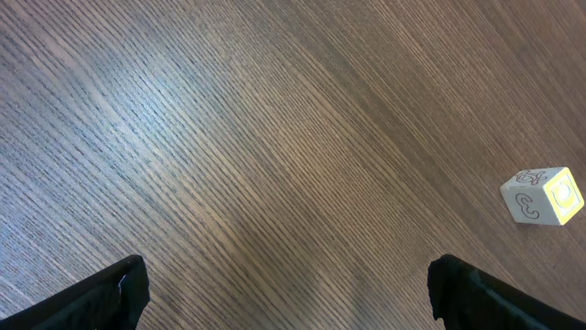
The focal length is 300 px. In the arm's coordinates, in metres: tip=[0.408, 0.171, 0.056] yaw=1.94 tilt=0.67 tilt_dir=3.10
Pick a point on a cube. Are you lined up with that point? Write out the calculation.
Cube: at (544, 201)
Where the gripper would land if lowered vertically: (253, 245)
Offset right in the image ≈ 0.188 m
Offset up in the image ≈ 0.027 m
Image right, in the arm's axes = (cos(yaw), sin(yaw)) = (cos(1.94), sin(1.94)) = (-0.361, 0.933)
Image up, in the arm's axes = (-sin(yaw), cos(yaw)) = (-0.933, -0.361)
Move = offset right · image right + offset up · image up = 0.188 · (-0.361, 0.933) + 0.027 · (-0.933, -0.361) = (-0.093, 0.166) m
Goal = tip + move = (0.408, 0.171) + (-0.093, 0.166) = (0.315, 0.337) m
Distance to move = √((-0.093)² + 0.166²) = 0.190 m
Lined up (within 0.02 m)? 0.190 ≥ 0.02, so no
